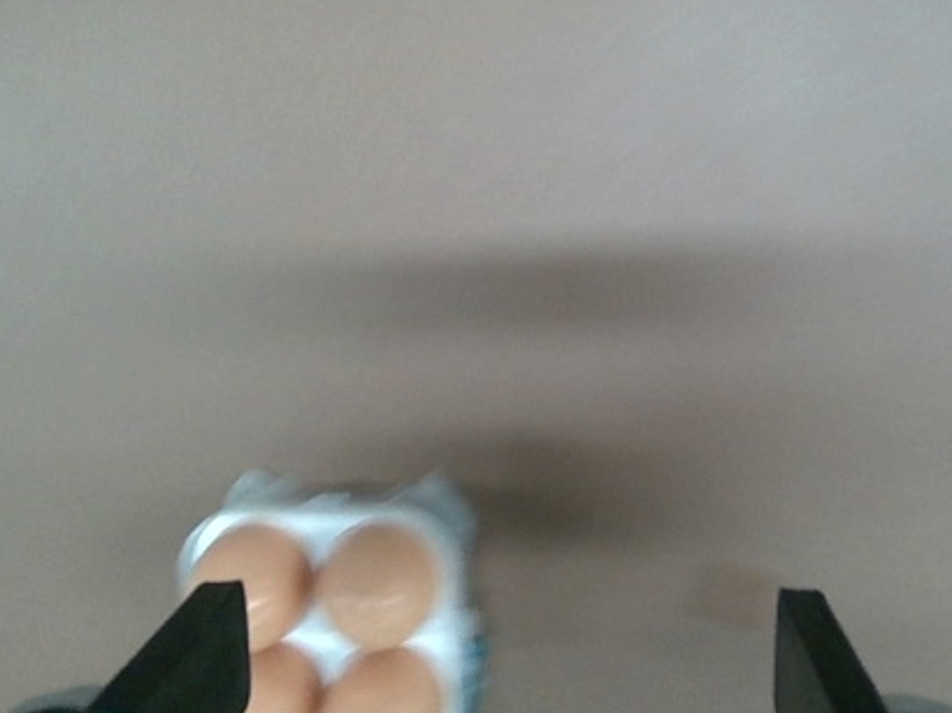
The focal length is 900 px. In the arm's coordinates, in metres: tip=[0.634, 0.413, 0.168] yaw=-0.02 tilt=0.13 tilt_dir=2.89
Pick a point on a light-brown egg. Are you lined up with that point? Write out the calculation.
Light-brown egg: at (379, 577)
Spot straight below the gripper: (604, 399)
Gap right in the picture ≈ -0.072 m
Gap up in the picture ≈ -0.052 m
Picture right, in the arm's axes = (cos(yaw), sin(yaw)) = (cos(-0.02), sin(-0.02)) = (1.000, -0.020)
Picture up, in the arm's axes = (-sin(yaw), cos(yaw)) = (0.020, 1.000)
Move = gap right × picture right + gap up × picture up = -0.072 × (1.000, -0.020) + (-0.052) × (0.020, 1.000) = (-0.073, -0.051) m
Goal = tip + move = (0.634, 0.413) + (-0.073, -0.051) = (0.561, 0.362) m
Length of the move = √((-0.073)² + (-0.051)²) = 0.089 m
Lined up (within 0.02 m)? 0.089 ≥ 0.02, so no
